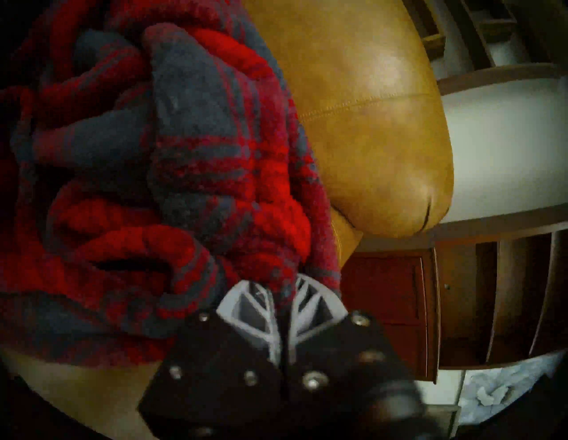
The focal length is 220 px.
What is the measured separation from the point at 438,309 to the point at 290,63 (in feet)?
4.17

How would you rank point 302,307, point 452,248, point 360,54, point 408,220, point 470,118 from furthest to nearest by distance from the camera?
point 452,248 > point 470,118 > point 408,220 > point 360,54 > point 302,307

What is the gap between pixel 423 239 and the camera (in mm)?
1066

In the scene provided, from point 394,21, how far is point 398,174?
0.32 metres

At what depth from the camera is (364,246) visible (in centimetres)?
119.7

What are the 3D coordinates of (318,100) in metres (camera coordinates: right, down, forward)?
(0.071, -0.215, 0.386)

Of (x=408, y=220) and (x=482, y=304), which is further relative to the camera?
(x=482, y=304)

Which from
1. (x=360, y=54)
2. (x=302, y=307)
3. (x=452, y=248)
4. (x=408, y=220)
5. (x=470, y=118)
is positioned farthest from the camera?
(x=452, y=248)

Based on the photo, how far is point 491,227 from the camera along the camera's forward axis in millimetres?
926

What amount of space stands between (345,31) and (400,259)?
101.9 centimetres

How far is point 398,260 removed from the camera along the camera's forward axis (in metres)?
1.06

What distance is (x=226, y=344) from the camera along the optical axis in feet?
0.21

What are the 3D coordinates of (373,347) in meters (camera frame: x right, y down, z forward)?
(0.028, 0.040, 0.061)

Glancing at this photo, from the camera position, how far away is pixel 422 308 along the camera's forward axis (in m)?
1.04

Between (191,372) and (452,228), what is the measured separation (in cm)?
142.2

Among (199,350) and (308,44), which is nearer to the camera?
(199,350)

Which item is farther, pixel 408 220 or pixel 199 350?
pixel 408 220

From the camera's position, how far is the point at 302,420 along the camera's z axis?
0.04 meters

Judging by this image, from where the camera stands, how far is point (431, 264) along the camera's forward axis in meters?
0.97

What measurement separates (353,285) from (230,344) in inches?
51.45

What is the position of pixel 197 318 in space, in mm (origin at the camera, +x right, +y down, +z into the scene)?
(-30, 37, 75)

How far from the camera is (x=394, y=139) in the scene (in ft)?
1.27

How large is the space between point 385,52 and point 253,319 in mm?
497
